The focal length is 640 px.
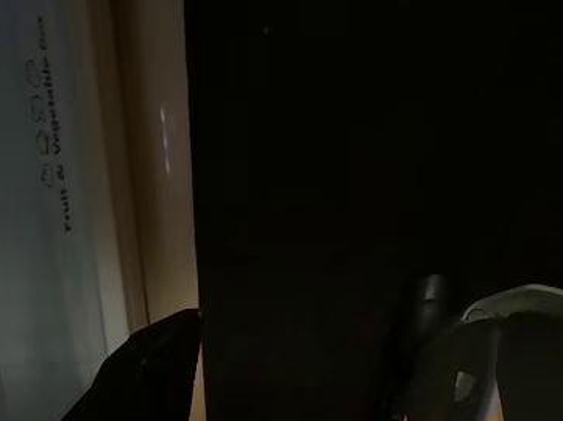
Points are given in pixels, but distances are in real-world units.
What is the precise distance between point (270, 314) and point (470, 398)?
37.9cm

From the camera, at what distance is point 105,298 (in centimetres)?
47.2

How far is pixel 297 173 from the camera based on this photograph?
2.093 feet

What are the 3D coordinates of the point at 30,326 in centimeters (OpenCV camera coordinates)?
(-15.0, 7.1, 39.6)

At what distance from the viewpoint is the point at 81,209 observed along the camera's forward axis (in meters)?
0.448

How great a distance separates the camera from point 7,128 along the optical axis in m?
0.375

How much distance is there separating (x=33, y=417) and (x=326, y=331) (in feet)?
1.055

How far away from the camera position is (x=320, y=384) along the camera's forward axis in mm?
653

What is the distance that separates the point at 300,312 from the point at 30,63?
1.174 feet

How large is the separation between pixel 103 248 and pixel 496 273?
385 mm

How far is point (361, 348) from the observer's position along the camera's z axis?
0.655 m

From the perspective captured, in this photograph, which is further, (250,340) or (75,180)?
(250,340)

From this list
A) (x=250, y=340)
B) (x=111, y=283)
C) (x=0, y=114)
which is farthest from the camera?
(x=250, y=340)

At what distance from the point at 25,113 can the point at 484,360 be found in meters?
0.294

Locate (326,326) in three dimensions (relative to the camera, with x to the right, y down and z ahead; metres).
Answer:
(0.048, 0.121, 0.651)

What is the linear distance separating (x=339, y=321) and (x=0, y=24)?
0.415 m

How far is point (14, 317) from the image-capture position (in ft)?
1.246

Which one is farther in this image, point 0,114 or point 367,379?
point 367,379

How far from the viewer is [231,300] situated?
2.107ft

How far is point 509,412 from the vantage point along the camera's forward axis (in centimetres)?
19.7

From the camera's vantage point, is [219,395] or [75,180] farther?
[219,395]

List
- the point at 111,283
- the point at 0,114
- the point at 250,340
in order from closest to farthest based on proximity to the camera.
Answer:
the point at 0,114
the point at 111,283
the point at 250,340

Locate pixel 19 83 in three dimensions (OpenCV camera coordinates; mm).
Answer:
(-148, -72, 387)
